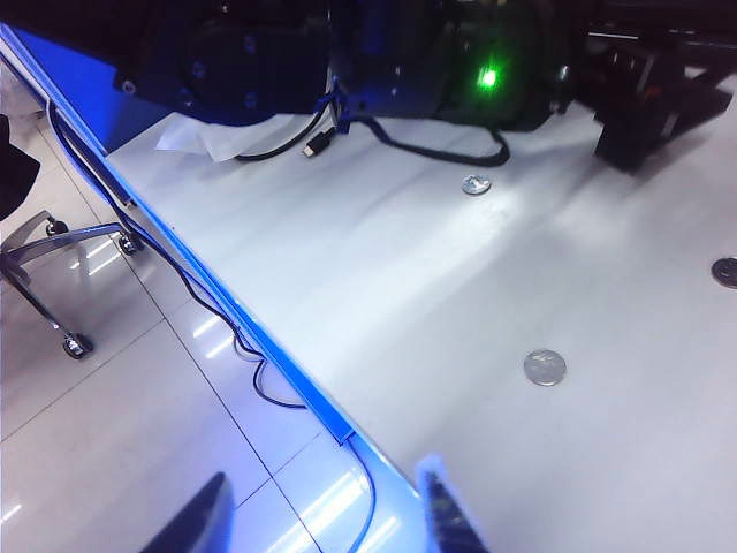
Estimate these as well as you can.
As far as I can tell, pixel 572,204 is 31 cm from the camera.
Pixel 108,131 lies at roughly 50 cm from the camera.
Between pixel 571,462 and pixel 541,271, the one lying at greater depth is pixel 541,271.
Pixel 141,75 lies at roughly 21 cm from the camera.
From the lens, pixel 190,531 is about 8 cm away.
From where the picture was taken, pixel 685,214 is about 28 cm away.
The actual distance between pixel 685,214 and pixel 541,271 is close to 8 cm.
